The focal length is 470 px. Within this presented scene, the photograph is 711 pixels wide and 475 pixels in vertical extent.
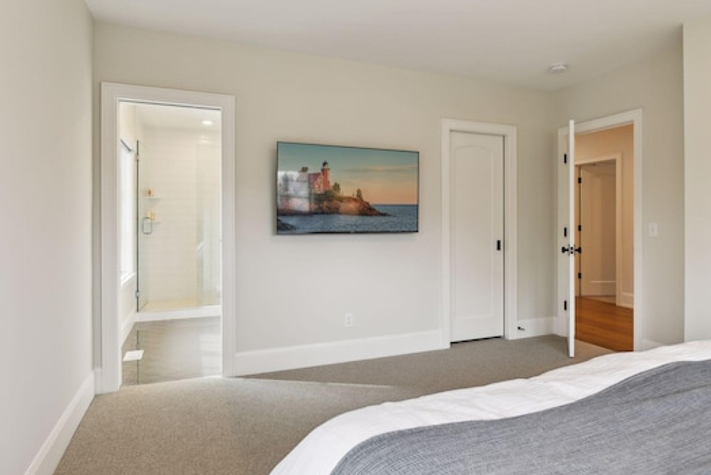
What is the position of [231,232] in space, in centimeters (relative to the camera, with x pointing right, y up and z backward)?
(-94, 4, -362)

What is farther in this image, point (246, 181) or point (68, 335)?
point (246, 181)

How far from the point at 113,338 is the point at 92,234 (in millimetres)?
740

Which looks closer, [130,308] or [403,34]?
[403,34]

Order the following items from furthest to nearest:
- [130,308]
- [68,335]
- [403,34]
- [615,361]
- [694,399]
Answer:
[130,308] > [403,34] > [68,335] > [615,361] > [694,399]

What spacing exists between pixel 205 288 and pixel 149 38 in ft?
10.8

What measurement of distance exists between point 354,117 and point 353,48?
0.57 m

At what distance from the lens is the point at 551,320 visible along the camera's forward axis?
191 inches

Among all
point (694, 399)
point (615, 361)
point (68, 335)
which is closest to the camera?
point (694, 399)

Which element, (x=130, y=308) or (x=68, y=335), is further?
(x=130, y=308)

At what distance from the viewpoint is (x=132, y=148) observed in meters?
5.03

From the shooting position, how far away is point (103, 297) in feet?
11.0

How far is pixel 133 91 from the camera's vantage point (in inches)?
133

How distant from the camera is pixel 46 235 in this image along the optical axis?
7.48 ft

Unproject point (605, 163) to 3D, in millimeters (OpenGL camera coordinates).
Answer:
(4018, 1185, -7215)

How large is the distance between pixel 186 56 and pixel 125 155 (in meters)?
1.80

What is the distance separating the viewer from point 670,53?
355 cm

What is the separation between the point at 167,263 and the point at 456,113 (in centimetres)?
386

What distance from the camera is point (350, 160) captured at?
3.90 meters

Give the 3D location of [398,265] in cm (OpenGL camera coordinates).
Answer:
(39, -25, -418)

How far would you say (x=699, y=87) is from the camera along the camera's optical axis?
118 inches

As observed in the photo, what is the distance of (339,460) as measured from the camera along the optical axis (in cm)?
104

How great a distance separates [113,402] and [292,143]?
2.19 meters
